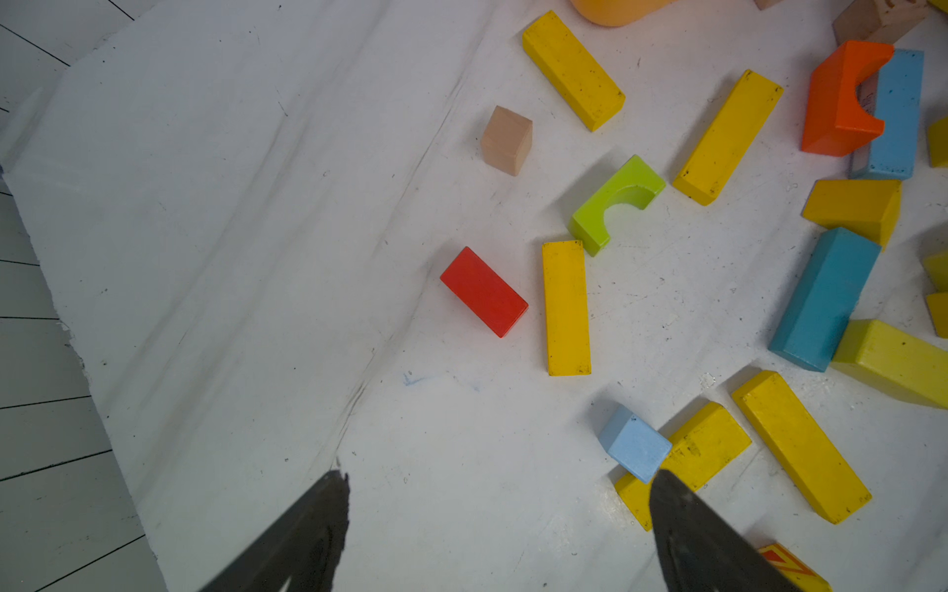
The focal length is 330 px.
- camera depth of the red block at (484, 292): 22.9 cm.
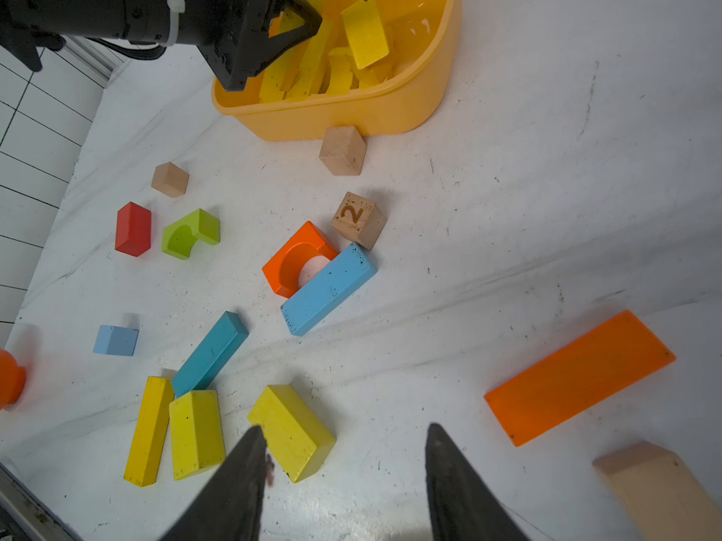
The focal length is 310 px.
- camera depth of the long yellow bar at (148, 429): 30.2 cm.
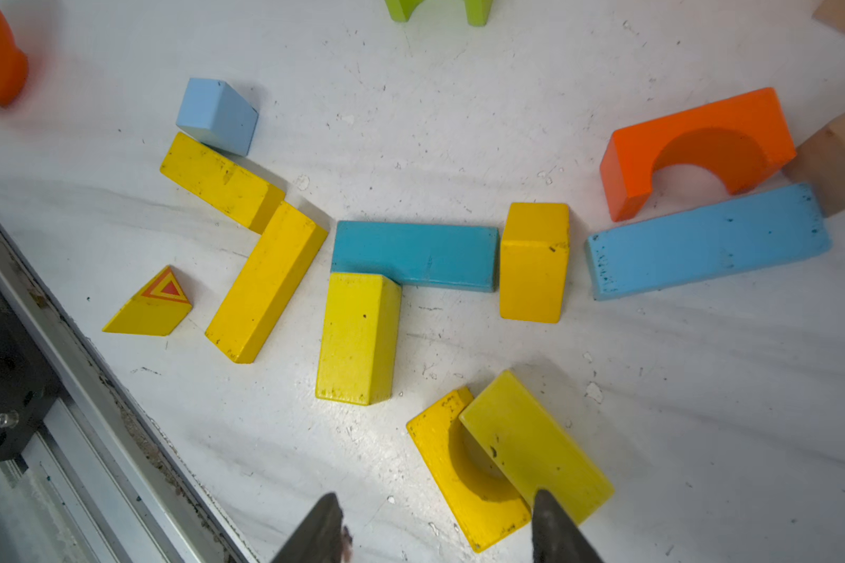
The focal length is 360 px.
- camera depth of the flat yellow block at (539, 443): 14.6 cm.
